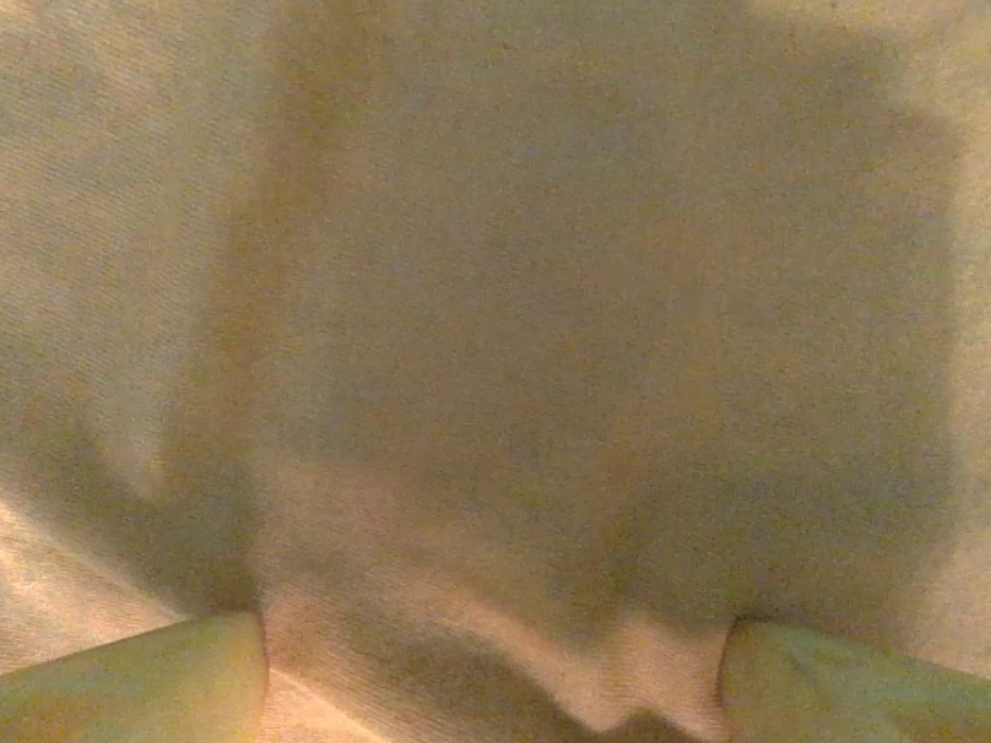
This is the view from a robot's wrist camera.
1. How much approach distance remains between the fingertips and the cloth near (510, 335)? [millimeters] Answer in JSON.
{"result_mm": 9}
